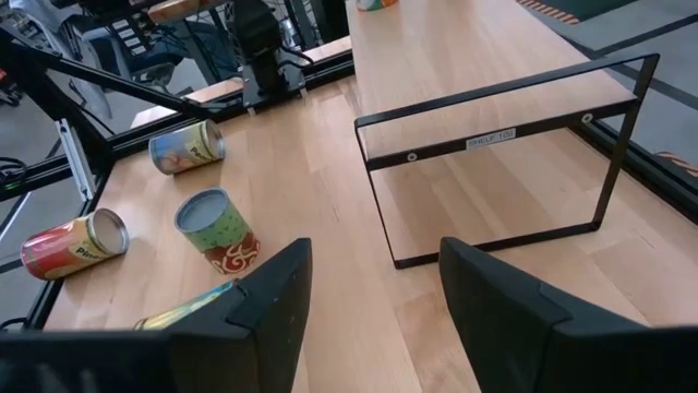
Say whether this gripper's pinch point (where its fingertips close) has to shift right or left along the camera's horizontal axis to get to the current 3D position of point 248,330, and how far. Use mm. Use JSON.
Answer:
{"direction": "left", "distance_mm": 26}

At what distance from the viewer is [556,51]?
1.002 ft

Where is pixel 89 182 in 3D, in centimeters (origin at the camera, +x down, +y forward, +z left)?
(-2.1, 62.9, 45.9)

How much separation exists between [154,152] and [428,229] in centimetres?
44.2

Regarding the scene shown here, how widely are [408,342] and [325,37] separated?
2.12 metres

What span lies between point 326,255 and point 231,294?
34.1cm

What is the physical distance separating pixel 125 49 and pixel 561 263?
2.11 m

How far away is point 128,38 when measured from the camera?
171.3 centimetres

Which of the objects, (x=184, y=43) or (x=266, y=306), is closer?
(x=266, y=306)

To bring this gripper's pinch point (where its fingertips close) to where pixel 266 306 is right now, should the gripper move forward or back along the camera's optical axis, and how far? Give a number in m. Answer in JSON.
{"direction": "back", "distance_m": 0.045}

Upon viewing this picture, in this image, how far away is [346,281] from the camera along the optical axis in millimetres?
377

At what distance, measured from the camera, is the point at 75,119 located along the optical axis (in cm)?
62.9

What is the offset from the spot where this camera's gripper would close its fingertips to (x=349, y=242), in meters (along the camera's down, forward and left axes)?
(0.037, 0.303, 0.008)

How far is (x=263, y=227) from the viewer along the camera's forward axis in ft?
1.52

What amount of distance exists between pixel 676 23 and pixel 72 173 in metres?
2.85

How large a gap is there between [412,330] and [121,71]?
203.7 cm

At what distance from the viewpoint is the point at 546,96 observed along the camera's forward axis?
0.27 m

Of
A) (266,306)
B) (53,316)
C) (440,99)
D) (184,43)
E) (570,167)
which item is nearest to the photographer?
(266,306)

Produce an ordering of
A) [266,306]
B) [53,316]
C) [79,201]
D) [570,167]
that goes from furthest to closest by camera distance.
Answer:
[79,201]
[53,316]
[570,167]
[266,306]

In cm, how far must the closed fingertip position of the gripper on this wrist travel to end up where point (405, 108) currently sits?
17.0

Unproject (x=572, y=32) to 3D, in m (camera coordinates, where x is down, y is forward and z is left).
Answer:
(-1.007, 2.187, -1.396)

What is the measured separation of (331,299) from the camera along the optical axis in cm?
36.7

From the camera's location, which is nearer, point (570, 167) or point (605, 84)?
point (605, 84)

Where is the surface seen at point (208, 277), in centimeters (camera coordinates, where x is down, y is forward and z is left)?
(10.1, 42.9, 16.8)

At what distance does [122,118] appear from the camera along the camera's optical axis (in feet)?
2.57

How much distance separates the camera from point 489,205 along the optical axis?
39.6cm

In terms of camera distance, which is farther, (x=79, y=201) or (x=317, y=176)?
(x=79, y=201)
